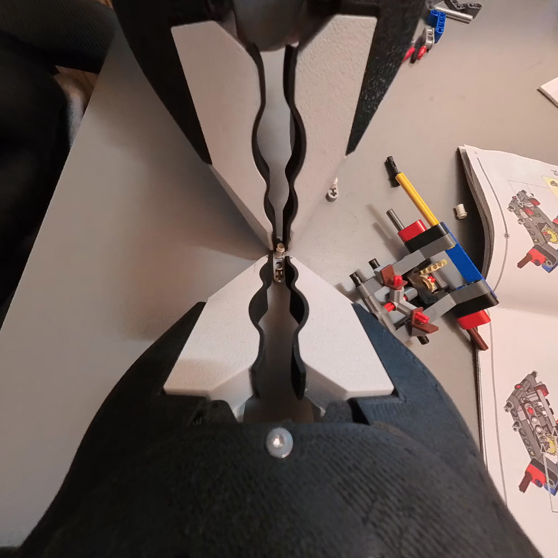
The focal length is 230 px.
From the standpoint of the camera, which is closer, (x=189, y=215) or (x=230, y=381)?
(x=230, y=381)

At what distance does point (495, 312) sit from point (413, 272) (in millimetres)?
65

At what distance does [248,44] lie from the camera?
3.04 inches

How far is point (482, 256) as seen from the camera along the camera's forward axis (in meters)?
0.167

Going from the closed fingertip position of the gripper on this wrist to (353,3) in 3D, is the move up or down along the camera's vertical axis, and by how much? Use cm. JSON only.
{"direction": "up", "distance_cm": 6.7}

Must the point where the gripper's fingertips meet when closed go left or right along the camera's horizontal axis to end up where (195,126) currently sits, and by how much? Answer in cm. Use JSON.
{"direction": "left", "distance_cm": 3.2}

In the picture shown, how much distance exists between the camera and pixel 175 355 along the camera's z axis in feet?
0.238

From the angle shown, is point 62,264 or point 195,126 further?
point 62,264

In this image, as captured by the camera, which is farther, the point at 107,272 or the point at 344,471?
the point at 107,272

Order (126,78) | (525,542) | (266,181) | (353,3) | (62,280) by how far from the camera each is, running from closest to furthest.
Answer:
(525,542) → (353,3) → (266,181) → (62,280) → (126,78)

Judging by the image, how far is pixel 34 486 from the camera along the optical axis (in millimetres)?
115

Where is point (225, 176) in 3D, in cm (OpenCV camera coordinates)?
(-2.4, -4.6, 10.4)

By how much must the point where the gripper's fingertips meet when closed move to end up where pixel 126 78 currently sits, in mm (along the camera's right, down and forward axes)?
(-122, -147, 36)

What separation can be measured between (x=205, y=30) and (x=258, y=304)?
93mm

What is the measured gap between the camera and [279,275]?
0.152 meters

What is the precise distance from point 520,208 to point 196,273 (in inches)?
8.66

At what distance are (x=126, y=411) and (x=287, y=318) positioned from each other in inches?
3.87

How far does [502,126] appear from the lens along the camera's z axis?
202 mm

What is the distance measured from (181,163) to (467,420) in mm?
249

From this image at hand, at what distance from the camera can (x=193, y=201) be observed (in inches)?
6.44

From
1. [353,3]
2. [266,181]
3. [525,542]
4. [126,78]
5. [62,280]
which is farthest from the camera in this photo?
[126,78]

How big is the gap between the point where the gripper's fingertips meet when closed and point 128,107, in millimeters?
169

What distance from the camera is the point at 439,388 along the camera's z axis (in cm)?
6.4

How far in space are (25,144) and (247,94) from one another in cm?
19.5

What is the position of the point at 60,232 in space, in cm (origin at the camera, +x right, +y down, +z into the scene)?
(-14.1, -3.0, 15.1)

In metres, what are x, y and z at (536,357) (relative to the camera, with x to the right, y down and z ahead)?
(0.161, 0.049, 0.146)

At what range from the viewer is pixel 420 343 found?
0.482 feet
